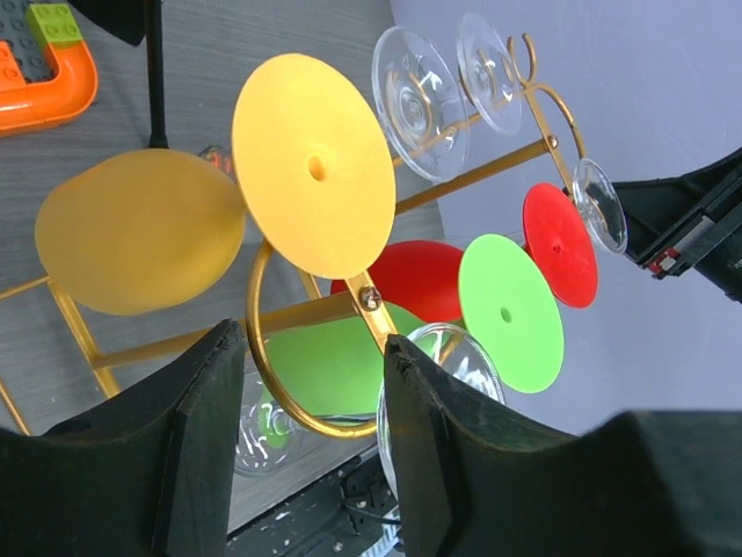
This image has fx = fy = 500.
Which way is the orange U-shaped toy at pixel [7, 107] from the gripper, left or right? Left.
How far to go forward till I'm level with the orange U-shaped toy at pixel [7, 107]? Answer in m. 0.271 m.
